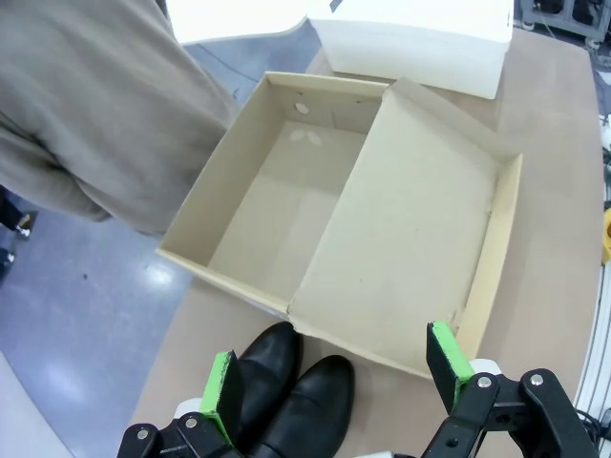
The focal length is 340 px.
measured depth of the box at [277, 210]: 0.544 meters
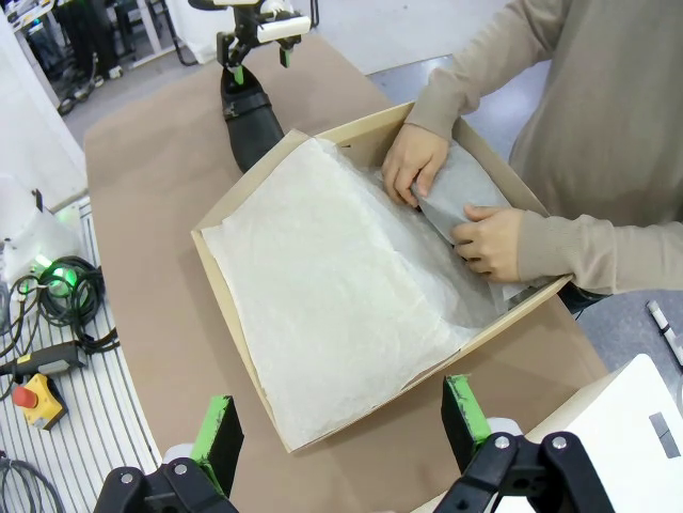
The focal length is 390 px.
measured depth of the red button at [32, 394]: 0.489 meters
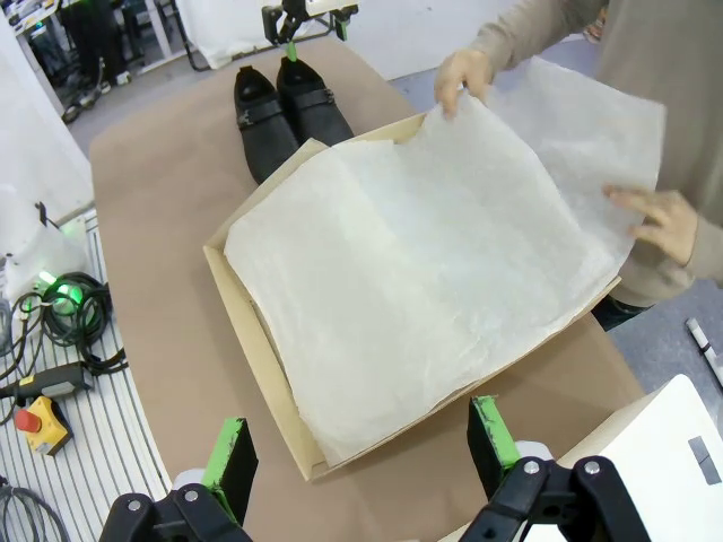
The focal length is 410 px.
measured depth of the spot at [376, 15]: 1.781 meters
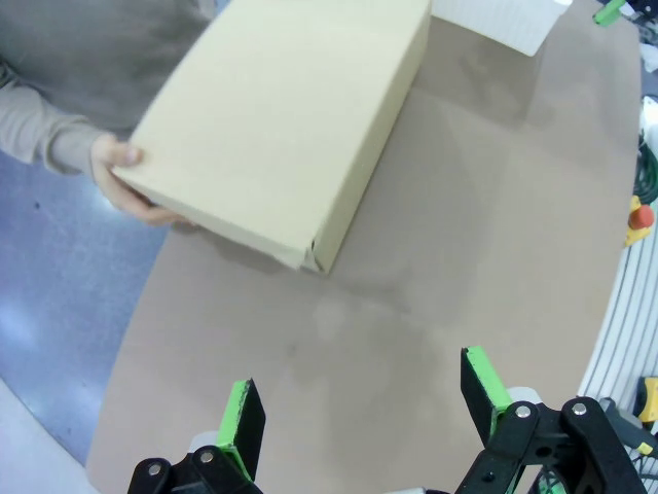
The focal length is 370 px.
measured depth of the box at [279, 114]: 0.307 meters
